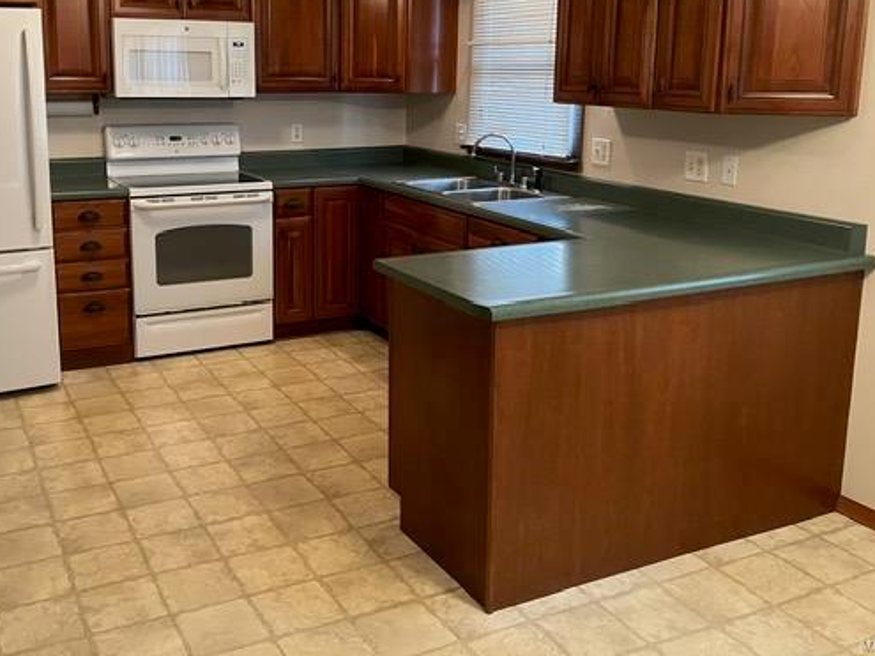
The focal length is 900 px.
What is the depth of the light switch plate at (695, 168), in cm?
343.8
